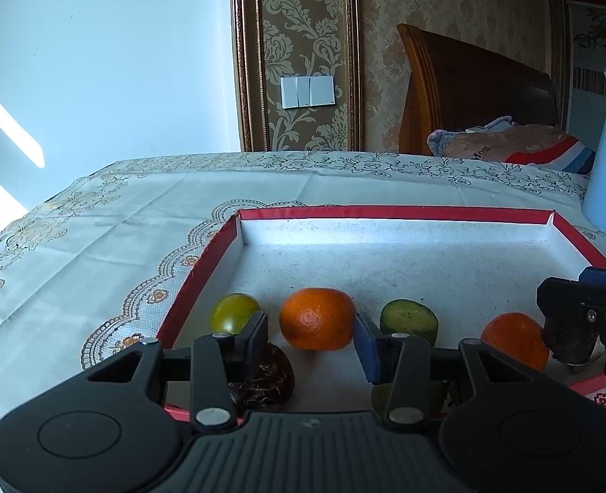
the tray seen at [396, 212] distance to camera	0.280m.
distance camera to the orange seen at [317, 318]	0.156m.
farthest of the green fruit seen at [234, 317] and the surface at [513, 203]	The surface at [513, 203].
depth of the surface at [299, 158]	0.558m.
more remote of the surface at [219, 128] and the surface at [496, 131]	The surface at [496, 131].
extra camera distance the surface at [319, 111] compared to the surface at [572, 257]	0.690m.
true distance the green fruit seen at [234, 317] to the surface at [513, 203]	0.378m.
